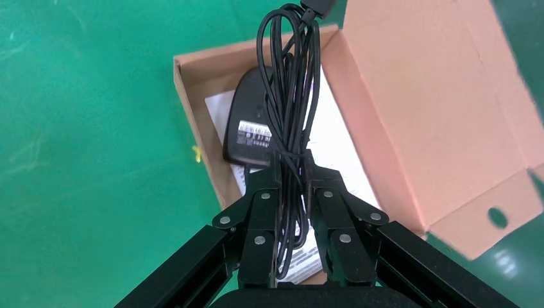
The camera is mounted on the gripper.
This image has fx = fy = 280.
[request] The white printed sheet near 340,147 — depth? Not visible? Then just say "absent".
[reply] ~32.9 centimetres
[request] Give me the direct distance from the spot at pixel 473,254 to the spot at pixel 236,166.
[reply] ~27.1 centimetres
